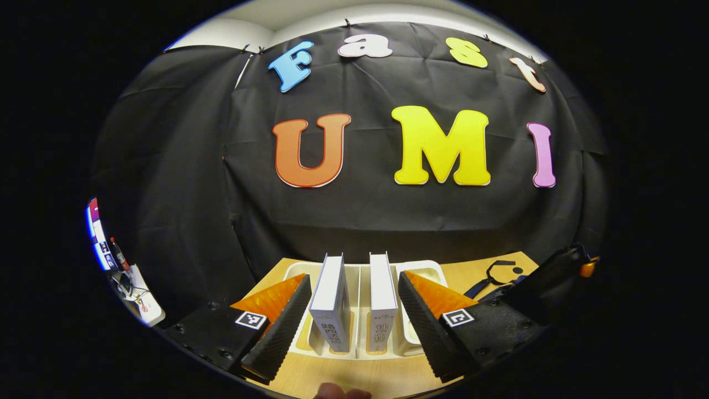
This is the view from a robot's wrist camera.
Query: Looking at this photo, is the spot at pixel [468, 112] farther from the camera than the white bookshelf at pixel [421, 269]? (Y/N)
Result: Y
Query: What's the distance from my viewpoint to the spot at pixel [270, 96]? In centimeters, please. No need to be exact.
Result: The spot at pixel [270, 96] sits about 52 cm away.
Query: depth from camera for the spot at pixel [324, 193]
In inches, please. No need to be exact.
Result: I'd estimate 21 in.
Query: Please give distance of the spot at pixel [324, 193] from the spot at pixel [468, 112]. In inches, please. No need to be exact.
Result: Somewhere around 22 in.
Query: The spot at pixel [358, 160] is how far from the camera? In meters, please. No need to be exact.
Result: The spot at pixel [358, 160] sits about 0.51 m away.
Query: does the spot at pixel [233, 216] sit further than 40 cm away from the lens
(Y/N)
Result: Y
